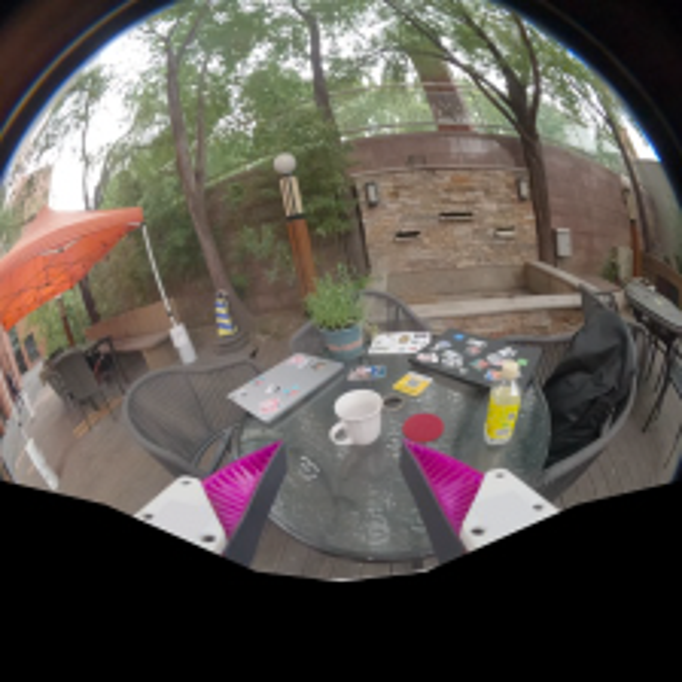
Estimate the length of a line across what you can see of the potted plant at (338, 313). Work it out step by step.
True span ≈ 16.6 cm
Endpoints: (308, 312), (360, 314)
Span in the image = √((360 - 308)² + (314 - 312)²) = 52 px
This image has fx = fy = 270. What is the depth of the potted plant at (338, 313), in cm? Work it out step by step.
Distance from the camera = focal length × true span / span in the image = 270 × 16.6 / 52 = 86.2 cm
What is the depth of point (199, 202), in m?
2.683
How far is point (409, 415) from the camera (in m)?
0.585
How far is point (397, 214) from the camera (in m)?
3.140
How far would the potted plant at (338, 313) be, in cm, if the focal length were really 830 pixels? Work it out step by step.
Distance from the camera = focal length × true span / span in the image = 830 × 16.6 / 52 = 265.0 cm
